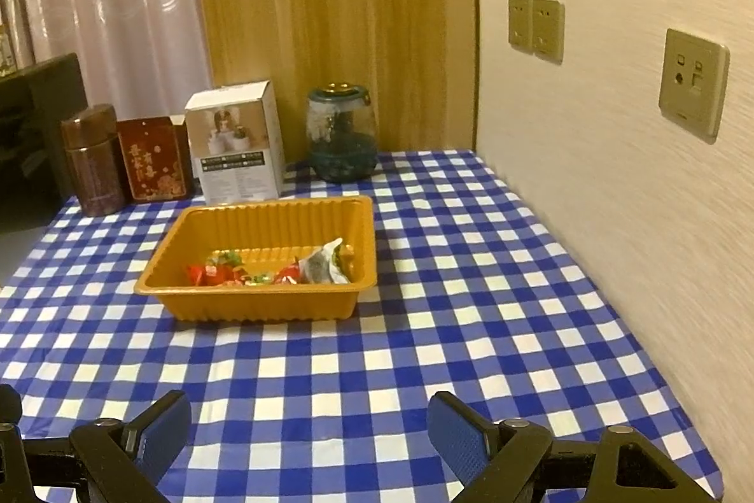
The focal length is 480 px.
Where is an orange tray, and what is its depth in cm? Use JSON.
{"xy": [273, 233], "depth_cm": 66.8}
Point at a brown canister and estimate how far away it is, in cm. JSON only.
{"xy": [89, 138], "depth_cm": 75.6}
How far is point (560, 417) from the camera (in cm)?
38.5
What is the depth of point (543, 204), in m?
0.665
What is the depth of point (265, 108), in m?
0.724
